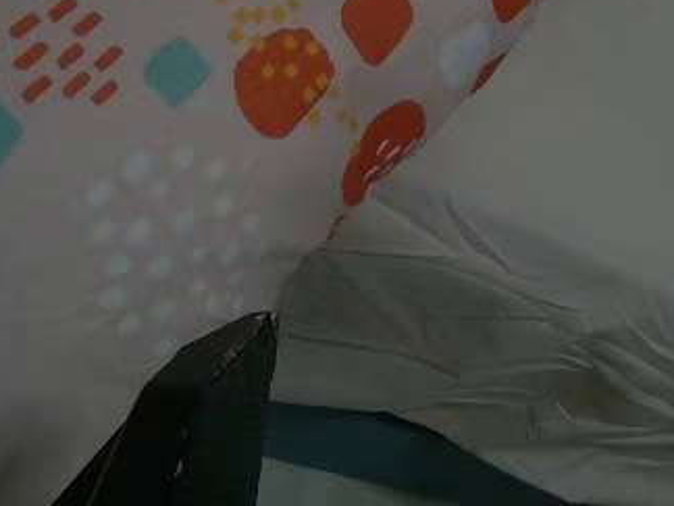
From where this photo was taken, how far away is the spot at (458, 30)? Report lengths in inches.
Looks like 13in.

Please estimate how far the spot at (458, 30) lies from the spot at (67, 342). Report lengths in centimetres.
Just about 18cm.

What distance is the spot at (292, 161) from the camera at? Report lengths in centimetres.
Looks like 29cm.

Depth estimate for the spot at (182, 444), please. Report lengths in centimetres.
That's 8cm.

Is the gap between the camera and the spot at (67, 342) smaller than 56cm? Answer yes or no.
Yes

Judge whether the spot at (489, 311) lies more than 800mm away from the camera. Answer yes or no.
No

